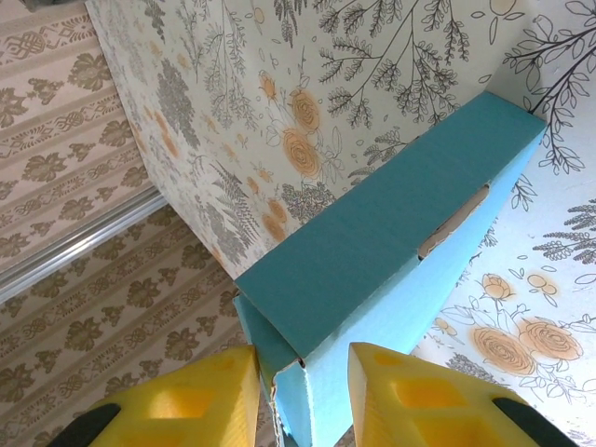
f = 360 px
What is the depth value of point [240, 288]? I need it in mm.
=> 95 mm
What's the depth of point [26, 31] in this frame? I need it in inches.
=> 18.0 in
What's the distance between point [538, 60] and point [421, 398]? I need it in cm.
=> 12.4 cm
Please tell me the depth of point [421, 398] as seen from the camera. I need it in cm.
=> 7.2 cm
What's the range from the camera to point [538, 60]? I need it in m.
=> 0.128 m
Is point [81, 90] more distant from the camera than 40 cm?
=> yes
